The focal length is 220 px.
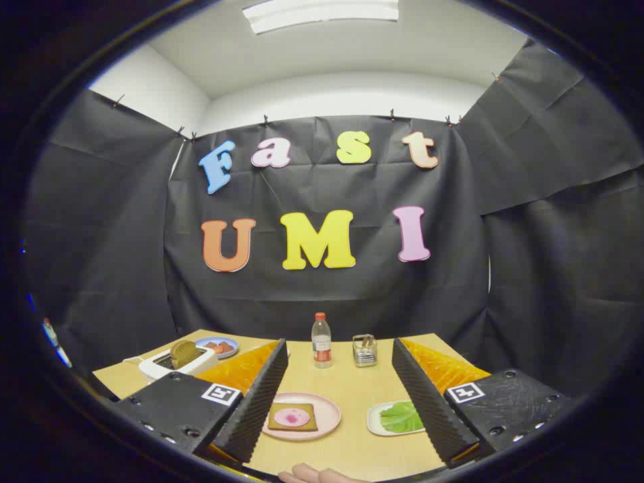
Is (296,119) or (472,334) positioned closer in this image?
(472,334)

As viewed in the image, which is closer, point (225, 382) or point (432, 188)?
point (225, 382)

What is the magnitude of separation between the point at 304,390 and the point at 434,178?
1260 millimetres

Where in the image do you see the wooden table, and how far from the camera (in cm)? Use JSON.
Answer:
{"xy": [350, 386], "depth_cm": 48.9}

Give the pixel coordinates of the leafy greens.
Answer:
[402,416]

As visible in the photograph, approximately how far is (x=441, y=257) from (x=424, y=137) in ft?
2.815

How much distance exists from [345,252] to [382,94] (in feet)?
4.457

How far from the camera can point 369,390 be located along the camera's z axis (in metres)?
0.453

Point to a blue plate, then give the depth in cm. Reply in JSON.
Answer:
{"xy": [231, 343], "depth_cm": 75.2}

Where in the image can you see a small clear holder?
(365, 350)

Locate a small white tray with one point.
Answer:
[376, 420]

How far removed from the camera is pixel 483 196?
36.28 inches

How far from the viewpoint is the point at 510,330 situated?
63.9 centimetres

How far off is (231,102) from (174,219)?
1258mm

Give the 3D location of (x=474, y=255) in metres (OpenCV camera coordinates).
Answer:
(0.798, 0.081, 0.931)

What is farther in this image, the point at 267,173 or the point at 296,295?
the point at 267,173

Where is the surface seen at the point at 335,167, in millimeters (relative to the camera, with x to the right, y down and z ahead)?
(64, -467, 1123)

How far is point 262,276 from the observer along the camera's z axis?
105.3 cm

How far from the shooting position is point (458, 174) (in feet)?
3.305

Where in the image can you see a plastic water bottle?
(321, 341)

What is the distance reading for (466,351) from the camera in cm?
85.6

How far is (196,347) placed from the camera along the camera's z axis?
405 millimetres

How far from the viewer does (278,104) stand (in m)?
1.268
